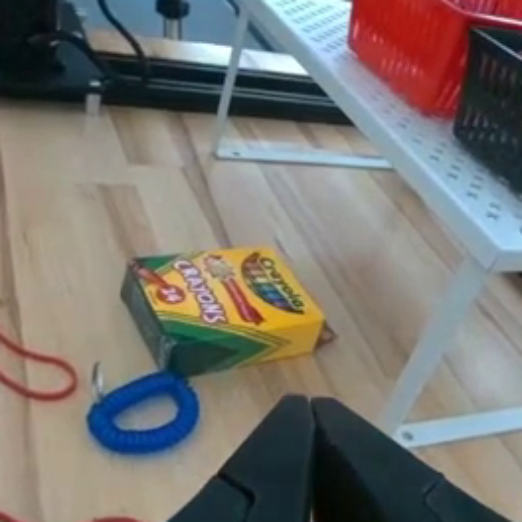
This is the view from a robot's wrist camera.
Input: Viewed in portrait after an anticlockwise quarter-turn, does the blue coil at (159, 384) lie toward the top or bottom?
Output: Bottom.
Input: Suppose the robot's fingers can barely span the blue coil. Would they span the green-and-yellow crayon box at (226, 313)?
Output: No.
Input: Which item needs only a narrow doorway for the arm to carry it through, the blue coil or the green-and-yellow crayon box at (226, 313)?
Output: The blue coil.
